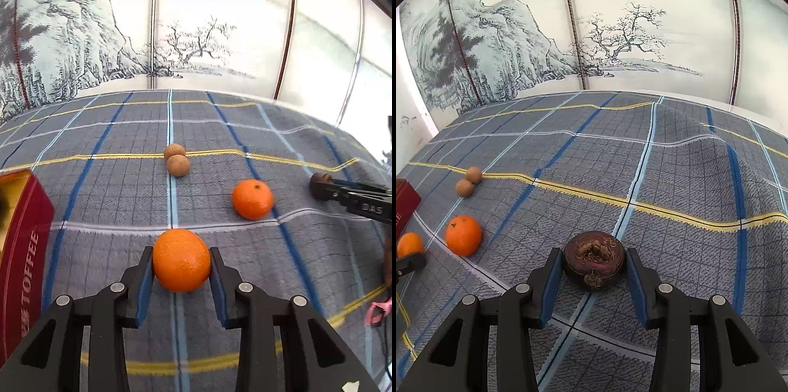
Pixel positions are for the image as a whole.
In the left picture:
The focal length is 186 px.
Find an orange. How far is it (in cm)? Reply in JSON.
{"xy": [181, 260], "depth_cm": 9.7}
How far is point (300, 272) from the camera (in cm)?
12.7
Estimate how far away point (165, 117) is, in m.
0.306
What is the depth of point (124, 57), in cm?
44.9
